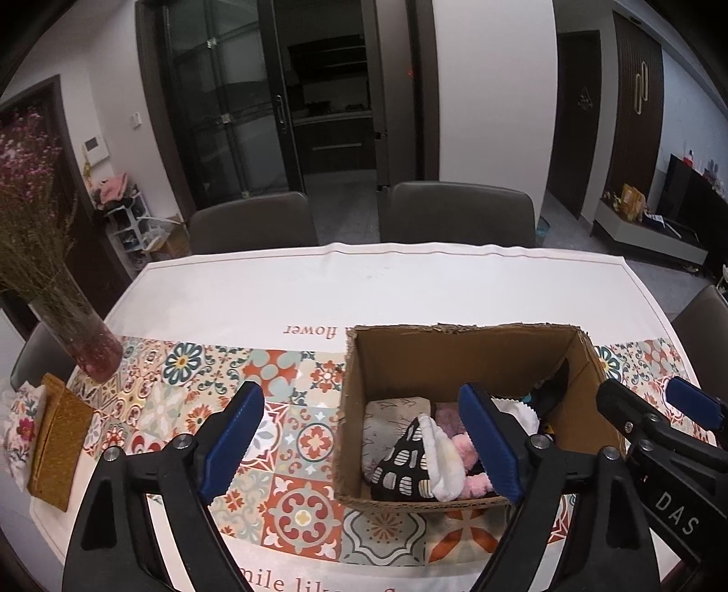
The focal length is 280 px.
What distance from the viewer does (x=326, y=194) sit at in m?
2.745

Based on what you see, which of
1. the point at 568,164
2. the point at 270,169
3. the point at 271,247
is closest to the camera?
the point at 271,247

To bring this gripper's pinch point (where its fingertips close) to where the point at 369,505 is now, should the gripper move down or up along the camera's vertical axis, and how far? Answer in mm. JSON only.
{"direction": "down", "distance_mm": 92}

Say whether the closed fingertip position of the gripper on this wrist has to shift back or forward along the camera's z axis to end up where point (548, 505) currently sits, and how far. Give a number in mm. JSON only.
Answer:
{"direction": "back", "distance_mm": 87}

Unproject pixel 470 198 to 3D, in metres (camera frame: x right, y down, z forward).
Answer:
(0.260, -0.263, 0.591)

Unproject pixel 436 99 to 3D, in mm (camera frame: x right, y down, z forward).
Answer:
(338, -939, 955)

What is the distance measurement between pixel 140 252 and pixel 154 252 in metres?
0.178

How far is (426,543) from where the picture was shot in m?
0.221

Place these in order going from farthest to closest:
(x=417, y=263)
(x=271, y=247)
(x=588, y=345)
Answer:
(x=271, y=247), (x=417, y=263), (x=588, y=345)

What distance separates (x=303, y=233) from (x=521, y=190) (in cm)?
120.2

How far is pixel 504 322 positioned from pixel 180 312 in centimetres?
65.1

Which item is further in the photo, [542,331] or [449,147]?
[449,147]

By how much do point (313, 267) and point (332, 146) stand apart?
3011 mm

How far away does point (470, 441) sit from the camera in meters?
0.242

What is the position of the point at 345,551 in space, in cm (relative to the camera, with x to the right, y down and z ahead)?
(-1.7, 26.5, 22.3)

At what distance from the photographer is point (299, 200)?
625 millimetres

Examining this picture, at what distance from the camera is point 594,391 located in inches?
7.34

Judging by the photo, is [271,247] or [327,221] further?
[327,221]

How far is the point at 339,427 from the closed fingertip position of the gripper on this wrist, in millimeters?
72

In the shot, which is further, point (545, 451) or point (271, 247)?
point (271, 247)

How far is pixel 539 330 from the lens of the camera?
0.229m

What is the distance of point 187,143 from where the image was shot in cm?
125.5

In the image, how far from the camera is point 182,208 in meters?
1.486

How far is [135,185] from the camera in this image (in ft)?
4.311

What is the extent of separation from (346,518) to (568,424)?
0.267m

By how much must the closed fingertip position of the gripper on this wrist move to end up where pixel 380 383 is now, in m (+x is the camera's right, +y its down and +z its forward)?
(0.022, 0.048, 0.176)

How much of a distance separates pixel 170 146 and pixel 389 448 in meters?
1.898
